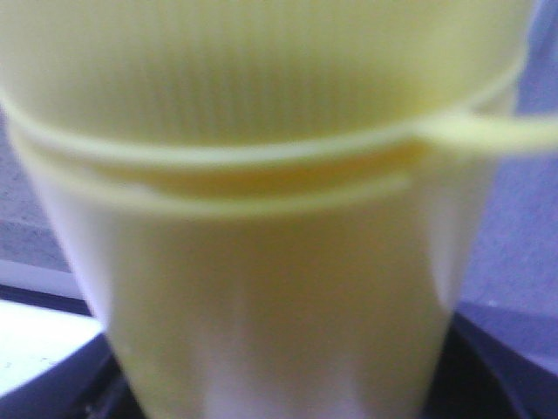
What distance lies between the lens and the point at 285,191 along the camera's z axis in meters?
0.20

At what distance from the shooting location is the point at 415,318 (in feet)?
0.33

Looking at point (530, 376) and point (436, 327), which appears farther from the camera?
point (436, 327)

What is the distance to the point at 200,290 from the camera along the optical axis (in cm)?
11.7

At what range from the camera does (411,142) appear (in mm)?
209

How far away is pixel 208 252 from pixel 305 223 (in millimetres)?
40

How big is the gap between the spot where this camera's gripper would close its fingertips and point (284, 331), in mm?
13

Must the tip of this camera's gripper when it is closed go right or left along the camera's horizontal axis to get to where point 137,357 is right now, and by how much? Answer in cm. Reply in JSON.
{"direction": "left", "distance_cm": 2.9}

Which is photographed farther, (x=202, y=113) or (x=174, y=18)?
(x=202, y=113)

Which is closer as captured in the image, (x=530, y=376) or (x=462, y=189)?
(x=530, y=376)

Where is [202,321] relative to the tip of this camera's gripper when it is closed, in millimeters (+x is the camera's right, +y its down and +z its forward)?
(-24, 3, 8)

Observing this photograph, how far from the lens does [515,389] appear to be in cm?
6.4

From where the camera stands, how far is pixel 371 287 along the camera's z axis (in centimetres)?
13.6

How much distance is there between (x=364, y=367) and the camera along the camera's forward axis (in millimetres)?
75

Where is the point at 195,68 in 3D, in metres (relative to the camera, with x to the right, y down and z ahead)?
(-0.049, -0.080, 0.262)

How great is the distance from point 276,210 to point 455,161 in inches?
4.05

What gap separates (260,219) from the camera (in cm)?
15.5

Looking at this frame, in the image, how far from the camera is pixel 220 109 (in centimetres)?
27.1

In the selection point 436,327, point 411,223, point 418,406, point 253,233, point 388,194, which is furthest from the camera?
point 411,223

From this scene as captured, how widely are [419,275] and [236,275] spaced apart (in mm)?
112

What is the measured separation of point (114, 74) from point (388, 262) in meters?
0.21

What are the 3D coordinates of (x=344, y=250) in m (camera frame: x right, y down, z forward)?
(0.022, 0.016, 0.137)

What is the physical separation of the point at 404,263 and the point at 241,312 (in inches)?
4.02

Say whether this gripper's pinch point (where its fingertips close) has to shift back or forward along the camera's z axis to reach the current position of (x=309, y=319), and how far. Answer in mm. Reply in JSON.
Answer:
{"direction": "back", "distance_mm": 25}

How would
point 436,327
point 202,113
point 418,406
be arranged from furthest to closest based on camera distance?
point 202,113 → point 436,327 → point 418,406

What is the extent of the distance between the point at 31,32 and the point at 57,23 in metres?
0.02

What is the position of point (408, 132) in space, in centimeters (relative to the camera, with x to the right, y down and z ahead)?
(6.5, -3.3, 21.4)
